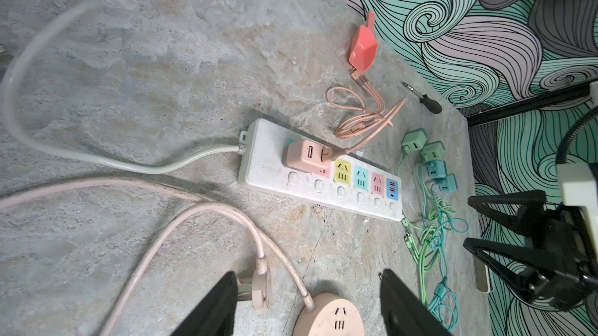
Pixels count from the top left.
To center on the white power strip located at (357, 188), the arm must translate right.
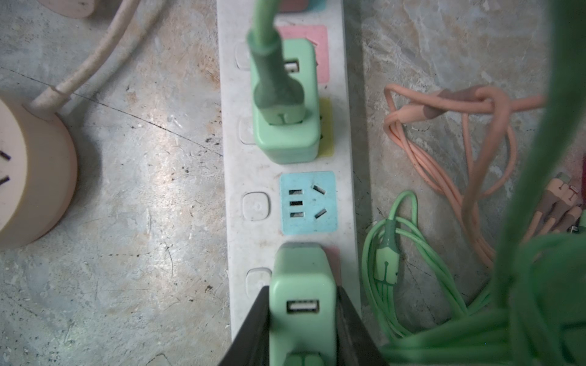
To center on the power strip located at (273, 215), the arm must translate left.
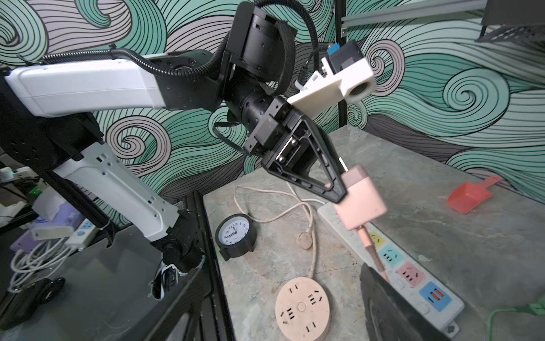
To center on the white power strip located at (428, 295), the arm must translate right.
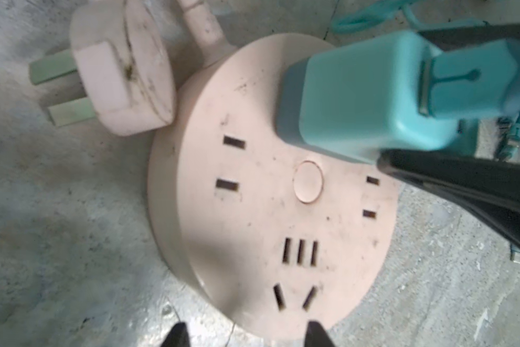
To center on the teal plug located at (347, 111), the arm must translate right.
